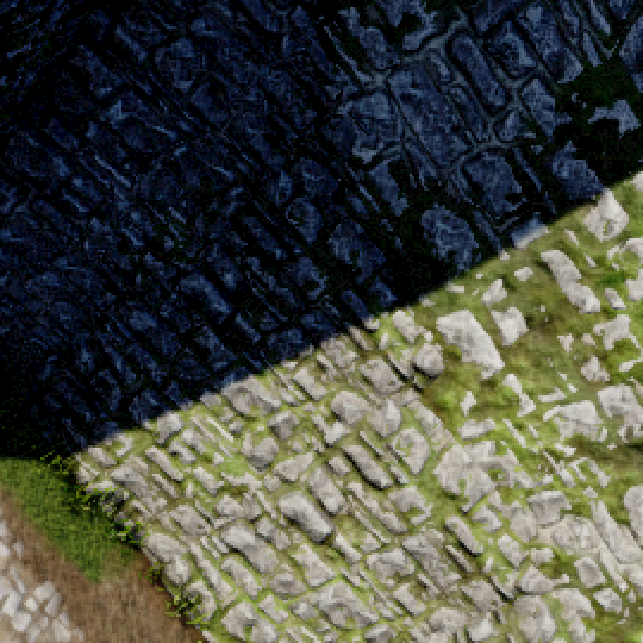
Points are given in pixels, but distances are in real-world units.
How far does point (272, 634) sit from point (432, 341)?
5464mm

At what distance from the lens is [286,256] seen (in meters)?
10.4

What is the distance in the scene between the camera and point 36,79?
9.23 metres

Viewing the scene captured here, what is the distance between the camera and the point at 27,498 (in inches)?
417

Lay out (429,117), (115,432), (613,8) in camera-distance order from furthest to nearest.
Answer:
(115,432) > (429,117) > (613,8)

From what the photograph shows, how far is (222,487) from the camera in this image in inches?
457

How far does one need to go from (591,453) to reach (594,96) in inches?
190

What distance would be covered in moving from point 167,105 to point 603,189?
18.3ft

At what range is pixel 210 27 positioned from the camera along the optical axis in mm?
9386

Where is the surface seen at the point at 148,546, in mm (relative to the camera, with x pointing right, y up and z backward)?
(-2778, -3589, -11957)

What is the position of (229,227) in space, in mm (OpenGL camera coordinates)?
(-1286, 1284, -10418)

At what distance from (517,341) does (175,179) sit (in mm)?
5136

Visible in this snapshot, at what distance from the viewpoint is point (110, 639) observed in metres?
10.6

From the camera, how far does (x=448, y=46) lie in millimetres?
9284

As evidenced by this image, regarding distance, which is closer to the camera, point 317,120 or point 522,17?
point 522,17

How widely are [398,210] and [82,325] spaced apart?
4.86 m

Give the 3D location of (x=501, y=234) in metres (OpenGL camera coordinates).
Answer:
(2.29, 1.11, -9.99)

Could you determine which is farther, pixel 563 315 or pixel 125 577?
pixel 125 577

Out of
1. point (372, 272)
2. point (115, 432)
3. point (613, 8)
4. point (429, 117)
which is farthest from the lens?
point (115, 432)

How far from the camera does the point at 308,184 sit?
10177 millimetres

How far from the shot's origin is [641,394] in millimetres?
10366

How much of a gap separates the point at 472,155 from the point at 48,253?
232 inches

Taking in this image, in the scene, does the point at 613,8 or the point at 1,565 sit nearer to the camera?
the point at 613,8
